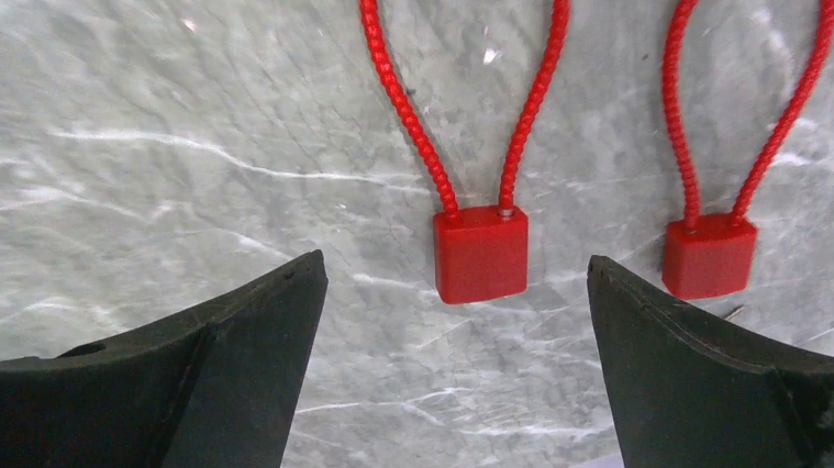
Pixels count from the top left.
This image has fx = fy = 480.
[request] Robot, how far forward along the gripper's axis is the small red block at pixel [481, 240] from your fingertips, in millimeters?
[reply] approximately 17 millimeters
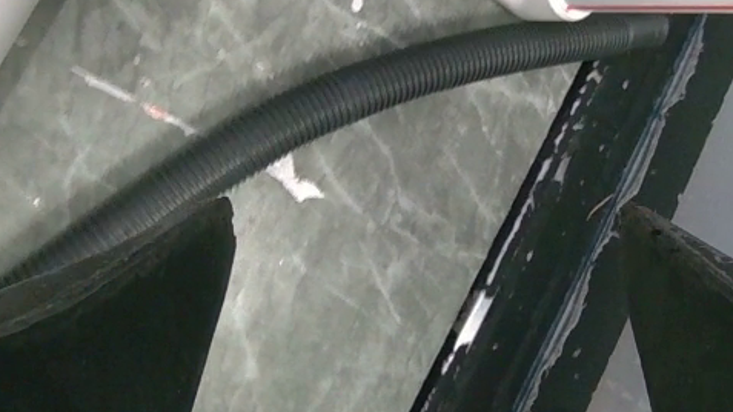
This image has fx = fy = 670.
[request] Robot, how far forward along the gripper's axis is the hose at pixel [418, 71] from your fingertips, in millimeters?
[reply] approximately 132 millimeters
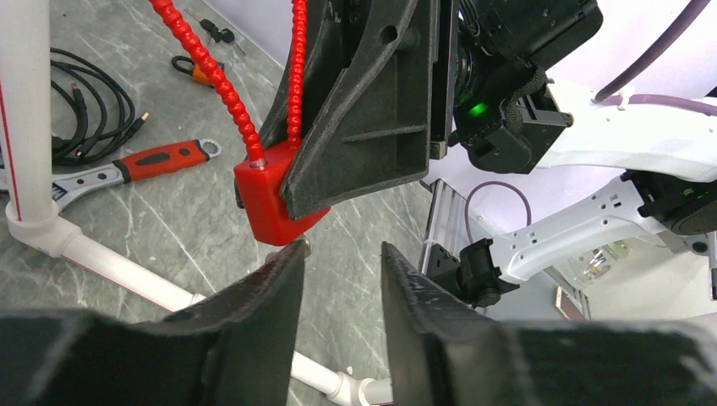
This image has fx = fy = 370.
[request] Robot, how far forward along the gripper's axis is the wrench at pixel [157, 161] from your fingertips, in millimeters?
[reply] approximately 231 millimeters
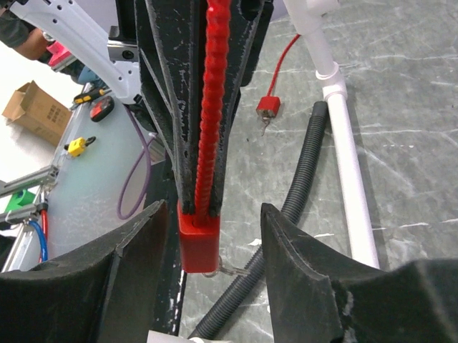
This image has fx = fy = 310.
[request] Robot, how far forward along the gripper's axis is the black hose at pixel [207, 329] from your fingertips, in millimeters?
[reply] approximately 14 millimeters
